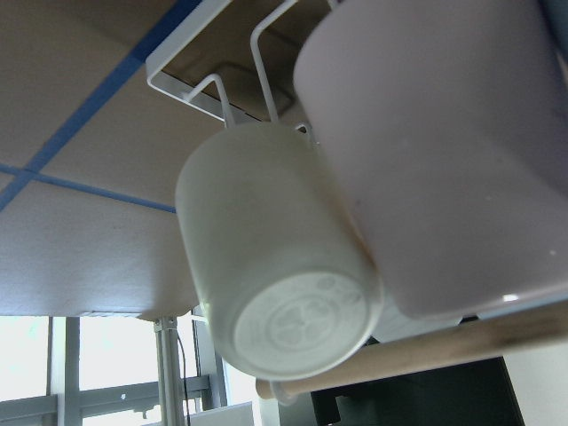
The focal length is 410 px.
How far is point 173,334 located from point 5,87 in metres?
0.627

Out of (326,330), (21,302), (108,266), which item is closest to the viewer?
(326,330)

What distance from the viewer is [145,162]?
0.306m

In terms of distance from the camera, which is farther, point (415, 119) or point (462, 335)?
point (462, 335)

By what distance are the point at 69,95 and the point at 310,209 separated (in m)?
0.177

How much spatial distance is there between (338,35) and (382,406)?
2.115ft

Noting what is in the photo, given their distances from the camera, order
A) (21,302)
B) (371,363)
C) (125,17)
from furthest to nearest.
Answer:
(21,302) > (125,17) > (371,363)

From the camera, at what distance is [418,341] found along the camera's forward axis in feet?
0.522

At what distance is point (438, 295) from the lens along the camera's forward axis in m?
0.097

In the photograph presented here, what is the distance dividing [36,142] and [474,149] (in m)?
0.267

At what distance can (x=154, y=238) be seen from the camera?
0.438 meters

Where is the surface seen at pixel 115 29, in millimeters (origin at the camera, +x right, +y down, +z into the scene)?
(-82, -88, 198)

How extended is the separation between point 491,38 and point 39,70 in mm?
214

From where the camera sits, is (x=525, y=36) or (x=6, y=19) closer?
(x=525, y=36)

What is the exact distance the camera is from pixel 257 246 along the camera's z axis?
0.121 metres

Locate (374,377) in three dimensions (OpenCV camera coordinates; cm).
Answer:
(3.7, 6.9, 16.9)

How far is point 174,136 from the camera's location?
0.929 feet

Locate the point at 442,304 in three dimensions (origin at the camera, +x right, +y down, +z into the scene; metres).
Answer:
(0.037, 0.022, 0.097)

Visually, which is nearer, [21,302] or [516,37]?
[516,37]

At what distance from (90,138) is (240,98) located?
0.103m

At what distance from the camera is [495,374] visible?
51.4cm

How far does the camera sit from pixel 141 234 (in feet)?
1.386

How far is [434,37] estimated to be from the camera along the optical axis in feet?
0.301
